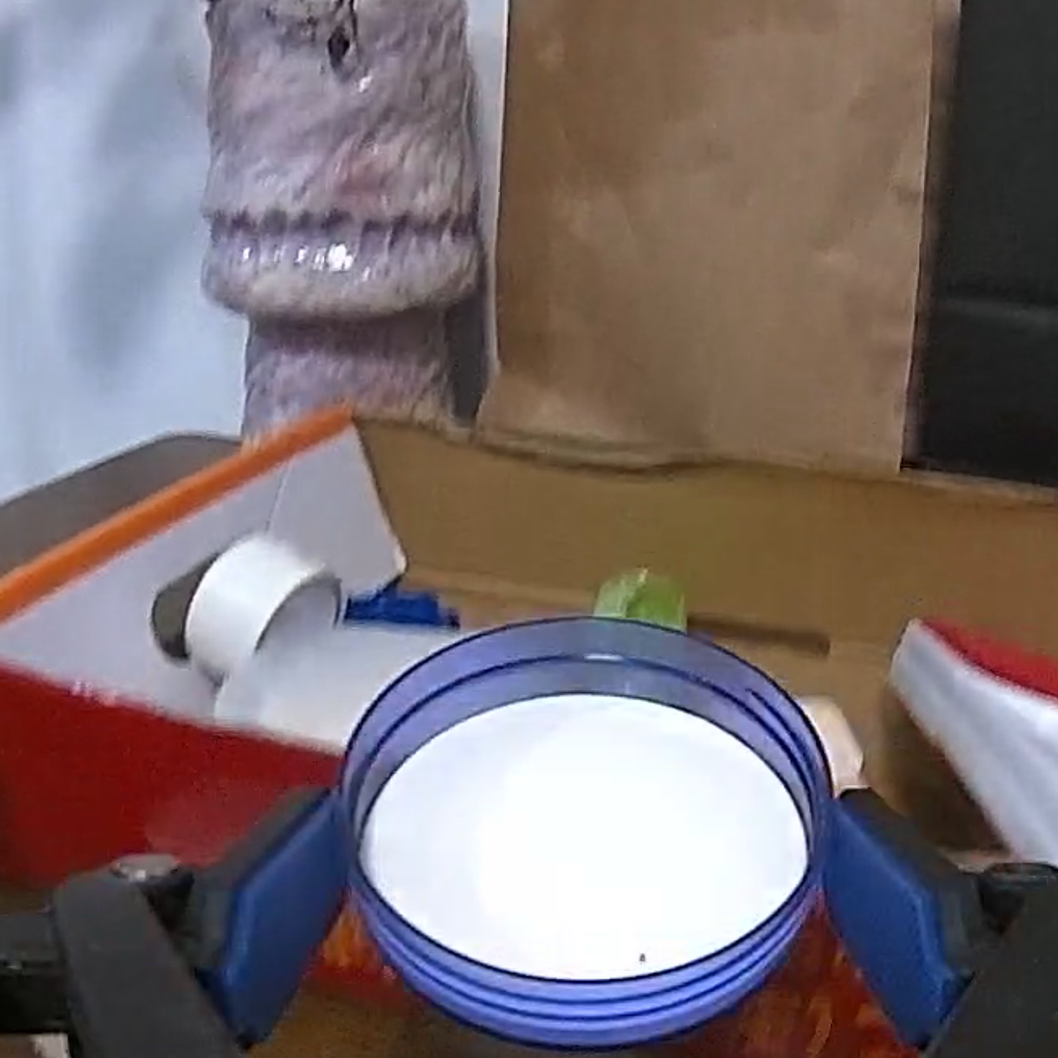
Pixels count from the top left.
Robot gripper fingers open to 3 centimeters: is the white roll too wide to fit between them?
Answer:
Yes
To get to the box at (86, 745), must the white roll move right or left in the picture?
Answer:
left
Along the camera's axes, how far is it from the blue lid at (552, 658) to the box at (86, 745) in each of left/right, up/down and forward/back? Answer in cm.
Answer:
left: 10, down: 3, forward: 8
